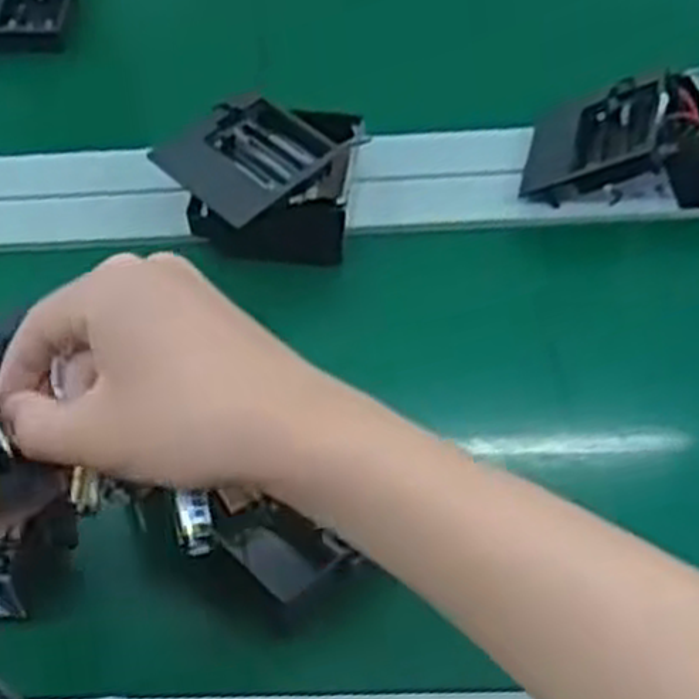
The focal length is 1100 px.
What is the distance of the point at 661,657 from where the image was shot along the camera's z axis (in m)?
0.350

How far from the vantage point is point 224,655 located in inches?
22.32

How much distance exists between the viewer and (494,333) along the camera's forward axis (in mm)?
769

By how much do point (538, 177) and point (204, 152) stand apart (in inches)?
8.02

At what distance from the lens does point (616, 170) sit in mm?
692

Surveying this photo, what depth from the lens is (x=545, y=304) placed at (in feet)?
2.533

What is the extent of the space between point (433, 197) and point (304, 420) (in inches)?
14.44

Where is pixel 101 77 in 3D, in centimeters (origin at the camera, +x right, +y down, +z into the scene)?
(-27.8, -29.9, 125.2)

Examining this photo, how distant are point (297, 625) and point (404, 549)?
0.699 ft

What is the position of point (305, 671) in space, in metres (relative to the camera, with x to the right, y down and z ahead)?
(-0.022, 0.170, 0.571)

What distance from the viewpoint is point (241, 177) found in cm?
65.1

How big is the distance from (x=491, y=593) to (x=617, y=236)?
1.421 feet

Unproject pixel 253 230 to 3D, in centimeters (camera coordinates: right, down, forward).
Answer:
(-5.8, -6.8, 65.9)

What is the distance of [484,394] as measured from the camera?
79.7cm

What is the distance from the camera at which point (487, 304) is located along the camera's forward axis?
755 mm

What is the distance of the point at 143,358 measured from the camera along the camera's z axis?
39.4cm
